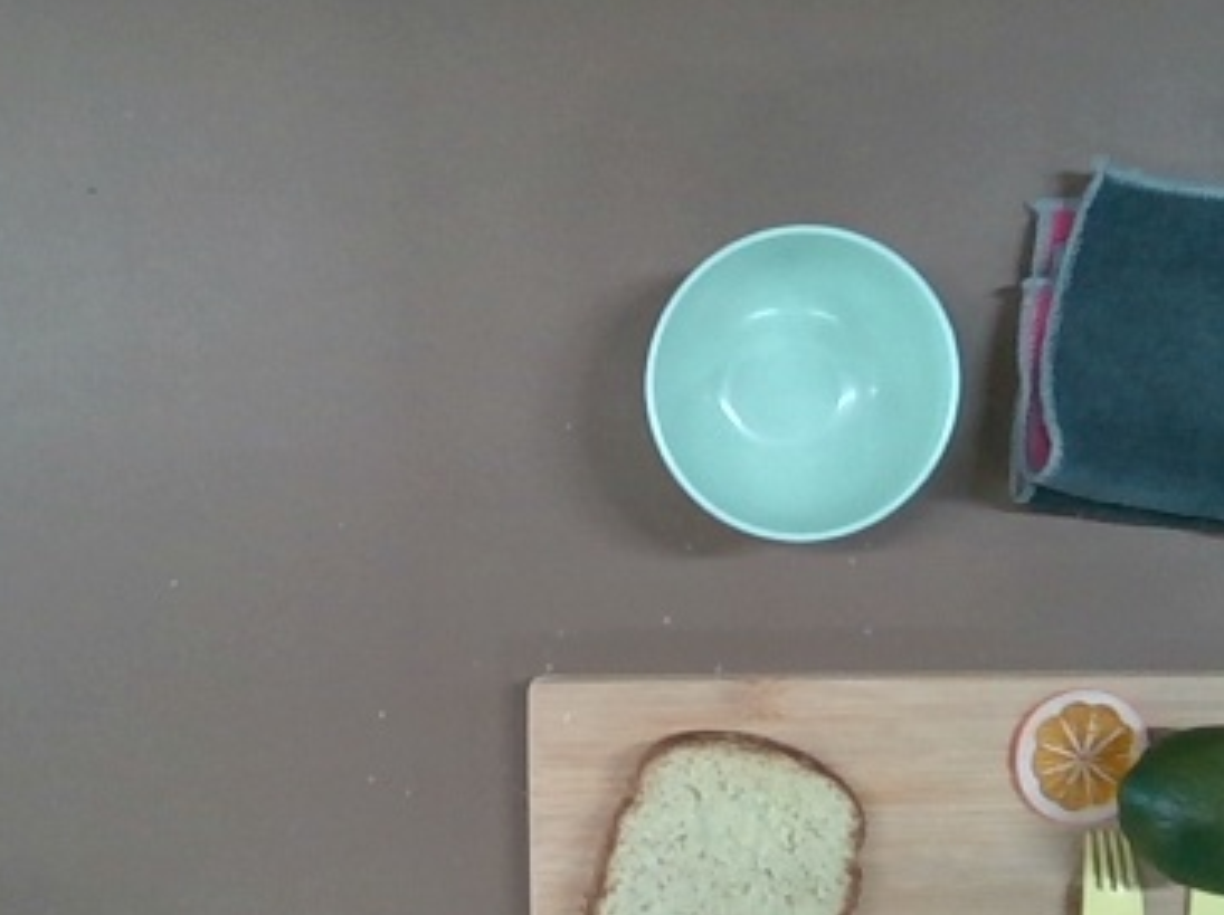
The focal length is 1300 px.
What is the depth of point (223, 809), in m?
0.576
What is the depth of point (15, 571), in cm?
56.7
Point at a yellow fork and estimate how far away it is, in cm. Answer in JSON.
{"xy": [1108, 863], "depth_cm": 55.1}
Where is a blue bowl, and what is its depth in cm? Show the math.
Pixel: (803, 377)
Opposite edges: (801, 226), (801, 541)
Apparent span = 541 - 226 = 315 px
True span: about 12.1 cm
Depth = focal length * true span / apparent span = 1300 * 12.1 / 315 = 49.9 cm
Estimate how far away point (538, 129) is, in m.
0.542
